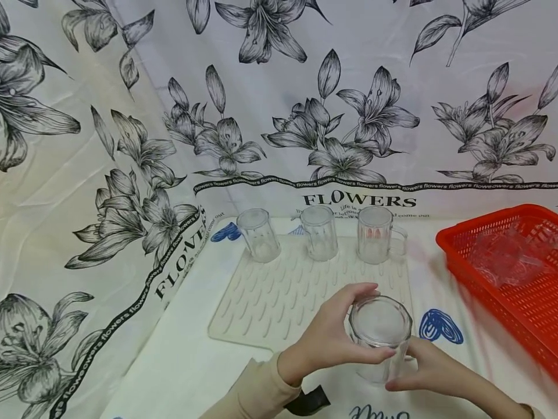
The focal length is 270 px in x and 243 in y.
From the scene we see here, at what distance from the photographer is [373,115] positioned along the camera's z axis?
50.8 cm

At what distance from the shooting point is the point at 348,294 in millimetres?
315

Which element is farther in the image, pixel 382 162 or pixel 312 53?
pixel 382 162

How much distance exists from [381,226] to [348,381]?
0.312 meters

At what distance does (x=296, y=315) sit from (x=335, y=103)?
1.522 feet

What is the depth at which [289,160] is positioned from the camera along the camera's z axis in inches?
25.90

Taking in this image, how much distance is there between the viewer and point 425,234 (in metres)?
0.643

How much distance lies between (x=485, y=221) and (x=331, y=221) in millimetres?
327

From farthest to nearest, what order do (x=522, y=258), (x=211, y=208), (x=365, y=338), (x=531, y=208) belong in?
1. (x=211, y=208)
2. (x=531, y=208)
3. (x=522, y=258)
4. (x=365, y=338)

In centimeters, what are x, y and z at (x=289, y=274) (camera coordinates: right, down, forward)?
(2.5, 16.6, 63.1)

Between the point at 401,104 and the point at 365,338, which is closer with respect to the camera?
the point at 365,338

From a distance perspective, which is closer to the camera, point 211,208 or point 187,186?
point 187,186

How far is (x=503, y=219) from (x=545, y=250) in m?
0.109

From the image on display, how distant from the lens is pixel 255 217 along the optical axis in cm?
64.3

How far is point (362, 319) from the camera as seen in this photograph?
31.8 centimetres

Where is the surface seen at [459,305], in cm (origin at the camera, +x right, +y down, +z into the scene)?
(34.5, 20.5, 48.1)

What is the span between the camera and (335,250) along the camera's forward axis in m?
0.642

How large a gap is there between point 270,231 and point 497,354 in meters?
0.492

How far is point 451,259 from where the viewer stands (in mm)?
499

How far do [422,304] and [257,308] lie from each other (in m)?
0.336

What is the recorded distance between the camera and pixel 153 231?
0.551 meters

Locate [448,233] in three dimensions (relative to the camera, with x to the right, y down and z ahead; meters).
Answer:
(0.348, 0.055, 0.519)

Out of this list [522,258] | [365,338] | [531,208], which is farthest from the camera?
[531,208]
